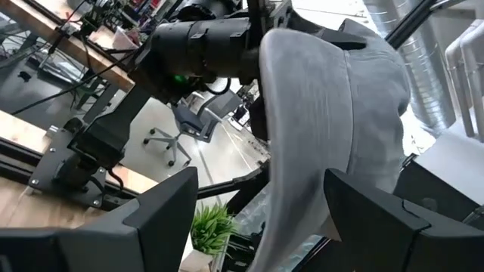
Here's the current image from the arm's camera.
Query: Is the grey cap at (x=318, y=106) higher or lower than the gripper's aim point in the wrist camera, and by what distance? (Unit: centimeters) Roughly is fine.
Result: up by 3
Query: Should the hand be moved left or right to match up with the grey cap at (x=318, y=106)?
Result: right
